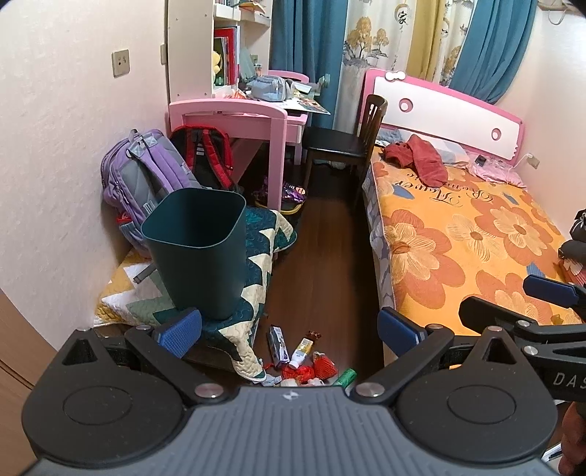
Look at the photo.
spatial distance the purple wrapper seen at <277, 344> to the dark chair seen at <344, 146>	123.0 cm.
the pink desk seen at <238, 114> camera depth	96.5 cm.
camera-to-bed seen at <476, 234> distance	107.5 cm.
